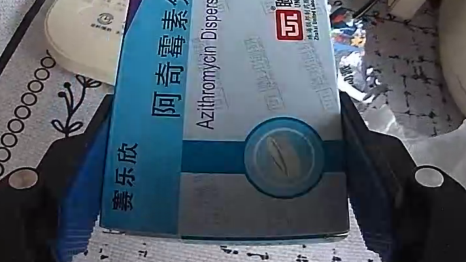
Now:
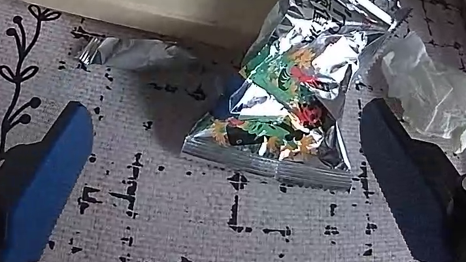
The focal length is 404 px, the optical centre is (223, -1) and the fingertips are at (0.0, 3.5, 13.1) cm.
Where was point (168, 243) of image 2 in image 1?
[173, 257]
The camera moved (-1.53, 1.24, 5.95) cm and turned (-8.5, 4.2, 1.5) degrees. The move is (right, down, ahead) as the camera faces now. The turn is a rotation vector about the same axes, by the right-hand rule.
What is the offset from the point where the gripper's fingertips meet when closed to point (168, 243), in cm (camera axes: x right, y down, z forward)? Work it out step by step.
Match in image 1: (173, 257)
Lens distortion: too large to triangulate
Estimated depth ≈ 14.0 cm
Right of the camera ≈ -2.2 cm
Down from the camera ≈ 9.9 cm
From the fingertips = (right, down, depth) - fingertips = (-2.2, 9.9, 14.0) - (0.0, 3.5, 13.1) = (-2.2, 6.4, 0.9) cm
Between the fingers? no
